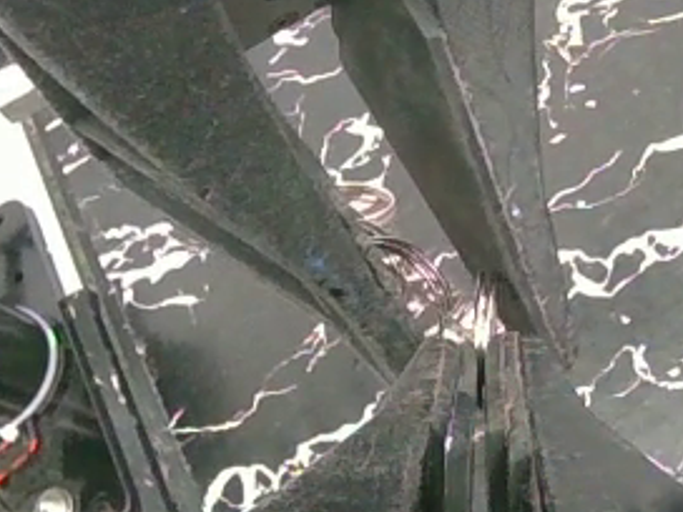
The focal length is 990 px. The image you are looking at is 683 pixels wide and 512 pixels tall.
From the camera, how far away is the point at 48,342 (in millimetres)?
508

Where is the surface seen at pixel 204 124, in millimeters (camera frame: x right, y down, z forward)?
(-16, -16, 122)

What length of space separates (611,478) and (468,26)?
0.226ft

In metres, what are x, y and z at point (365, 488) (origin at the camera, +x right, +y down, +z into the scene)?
(0.002, 0.020, 0.087)

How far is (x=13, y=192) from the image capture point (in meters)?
0.585

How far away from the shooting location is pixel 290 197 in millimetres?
133

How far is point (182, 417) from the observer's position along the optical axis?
492mm

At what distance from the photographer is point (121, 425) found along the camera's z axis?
49.6 centimetres

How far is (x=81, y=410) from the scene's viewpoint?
0.506 metres

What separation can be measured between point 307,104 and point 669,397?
245 millimetres

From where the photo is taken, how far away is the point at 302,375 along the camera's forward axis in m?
0.476

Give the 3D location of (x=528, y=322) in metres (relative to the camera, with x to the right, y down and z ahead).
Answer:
(0.033, 0.012, 0.171)

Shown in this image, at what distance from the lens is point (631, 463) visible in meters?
0.090

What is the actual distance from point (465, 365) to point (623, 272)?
31.8 centimetres

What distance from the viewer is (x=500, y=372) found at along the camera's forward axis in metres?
0.130
